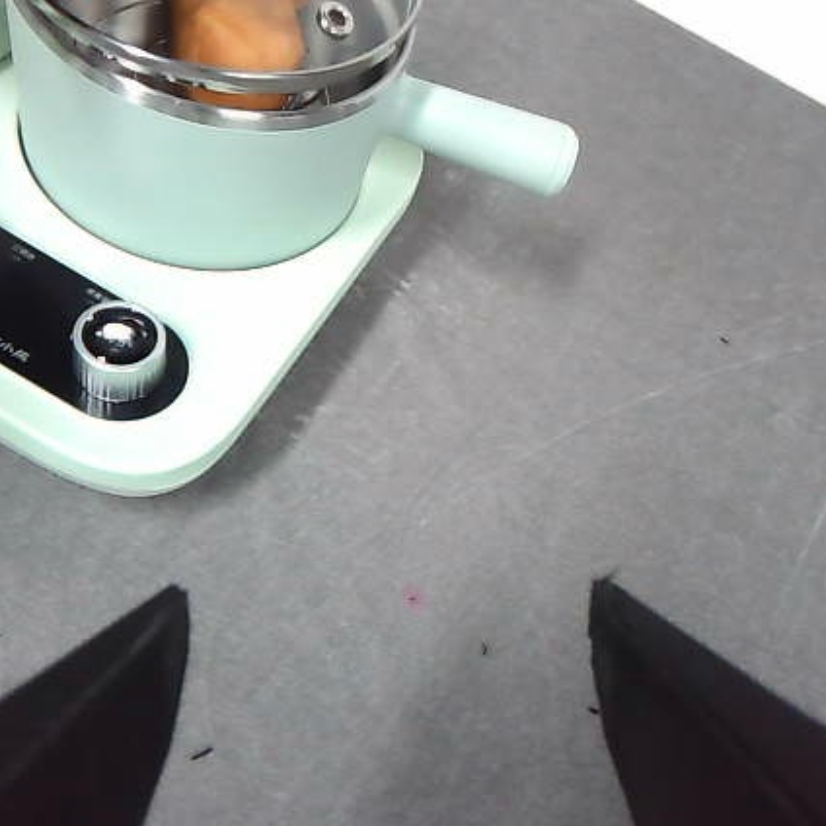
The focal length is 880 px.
<question>Which border of the image, left or right, is nearer to the steamer located at [197, 154]?</question>
<answer>left</answer>
<question>Is the orange-brown potato located at [238, 8] most distant from the right or left edge of the photo?</question>
<answer>right</answer>
<question>Would you be wrong to say the orange-brown potato located at [238, 8] is in neither the centre nor the left of the picture?</question>
<answer>yes</answer>
<question>If the robot turns its camera a little to the left, does the steamer located at [197, 154] move toward the middle of the view?</question>
<answer>yes</answer>
